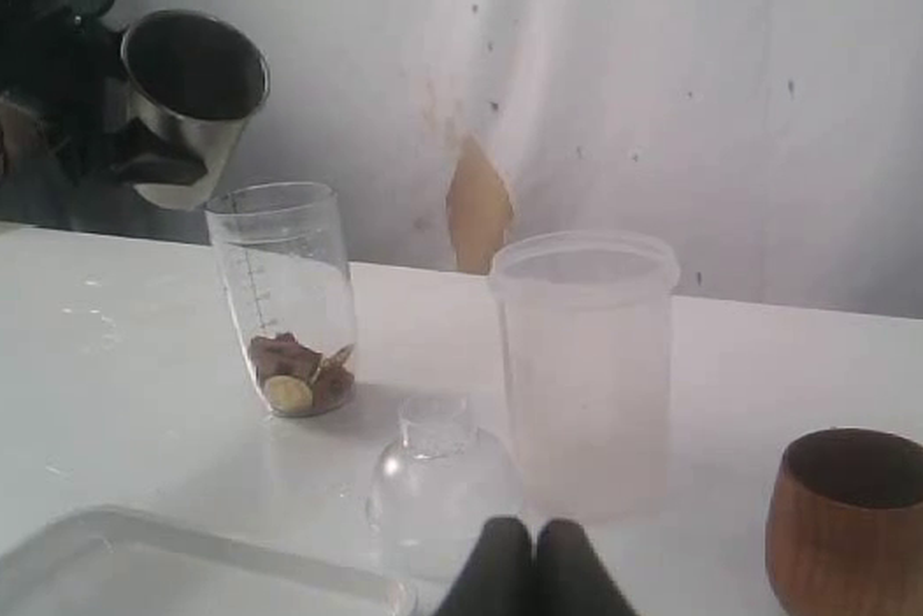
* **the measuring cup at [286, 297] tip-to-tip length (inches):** 6.3
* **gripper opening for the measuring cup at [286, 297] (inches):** 3.2
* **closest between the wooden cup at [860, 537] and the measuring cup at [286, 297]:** wooden cup
